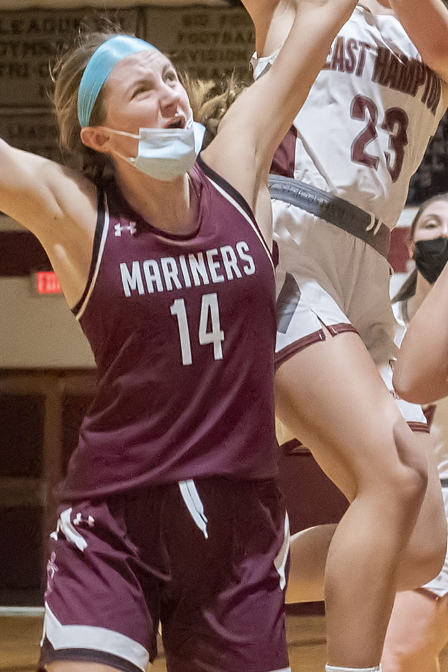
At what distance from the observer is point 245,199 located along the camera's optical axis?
12.2ft

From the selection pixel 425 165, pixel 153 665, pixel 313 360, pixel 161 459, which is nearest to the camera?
pixel 161 459

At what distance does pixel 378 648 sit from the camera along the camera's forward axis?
4.43 m

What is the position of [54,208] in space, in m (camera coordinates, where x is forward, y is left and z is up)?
(3.57, 0.28, 0.21)

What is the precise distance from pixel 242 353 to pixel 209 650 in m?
0.49

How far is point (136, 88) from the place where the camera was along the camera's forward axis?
3.62 meters

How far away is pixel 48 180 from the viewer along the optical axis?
3.59 meters

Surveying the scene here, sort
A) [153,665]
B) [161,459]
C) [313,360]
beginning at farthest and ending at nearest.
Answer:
[153,665]
[313,360]
[161,459]

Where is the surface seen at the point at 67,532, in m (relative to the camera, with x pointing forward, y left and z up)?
(3.53, 0.25, -0.32)

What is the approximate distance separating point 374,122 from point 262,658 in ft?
5.29

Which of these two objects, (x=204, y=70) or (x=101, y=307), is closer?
(x=101, y=307)

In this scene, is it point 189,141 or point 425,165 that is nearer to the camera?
point 189,141

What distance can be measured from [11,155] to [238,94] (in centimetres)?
73

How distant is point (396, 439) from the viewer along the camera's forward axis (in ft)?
14.5

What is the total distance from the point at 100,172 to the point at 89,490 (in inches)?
21.7

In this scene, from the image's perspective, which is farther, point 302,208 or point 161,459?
point 302,208

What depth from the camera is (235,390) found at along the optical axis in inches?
140

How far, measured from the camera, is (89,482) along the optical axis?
3.54m

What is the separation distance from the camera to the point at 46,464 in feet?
60.9

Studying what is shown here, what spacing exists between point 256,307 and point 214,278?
90 mm

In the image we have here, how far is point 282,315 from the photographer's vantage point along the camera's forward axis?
4493 mm

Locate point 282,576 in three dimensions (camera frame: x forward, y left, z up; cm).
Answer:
(362, -10, -40)

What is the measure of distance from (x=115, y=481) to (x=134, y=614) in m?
0.22
